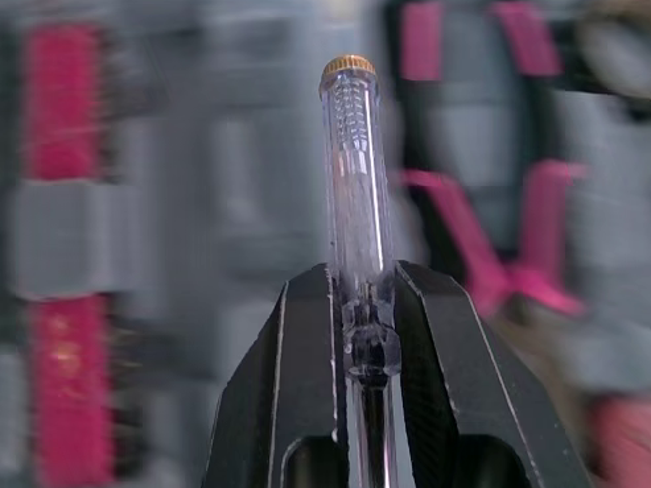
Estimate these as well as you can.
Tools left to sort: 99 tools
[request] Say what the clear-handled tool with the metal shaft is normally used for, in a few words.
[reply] Turning screws
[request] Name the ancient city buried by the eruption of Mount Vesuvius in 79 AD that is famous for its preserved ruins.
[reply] Pompeii
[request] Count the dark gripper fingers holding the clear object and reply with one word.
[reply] Two
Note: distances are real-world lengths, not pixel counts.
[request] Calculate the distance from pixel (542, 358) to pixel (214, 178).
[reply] 0.101 m
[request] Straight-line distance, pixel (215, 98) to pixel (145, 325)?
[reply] 0.067 m
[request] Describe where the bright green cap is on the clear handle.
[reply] The cap is gold, not green; it's on the top end.
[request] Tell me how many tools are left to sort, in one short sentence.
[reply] There are 99 tools left to sort.
